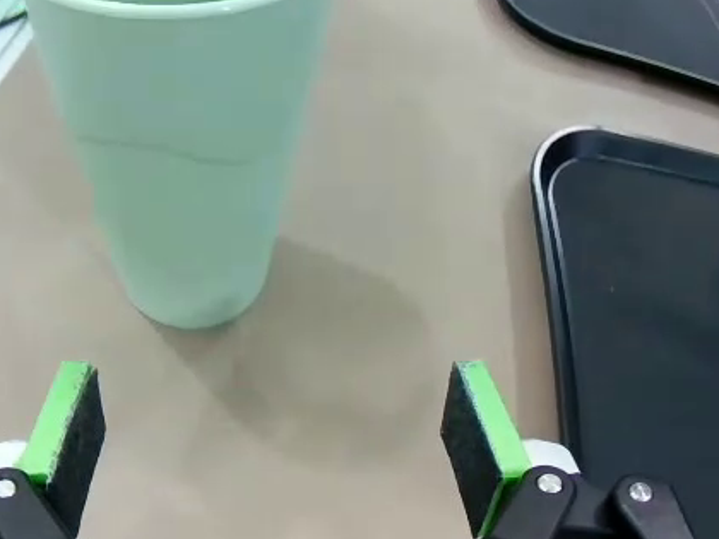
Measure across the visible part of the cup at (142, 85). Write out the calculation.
Physical span: about 7.4 cm
Endpoints: (43, 65), (301, 119)
Span in the image = sqrt((301 - 43)^2 + (119 - 65)^2) = 264 px
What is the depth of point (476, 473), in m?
0.10
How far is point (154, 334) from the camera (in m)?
0.26
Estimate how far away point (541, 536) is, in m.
0.07
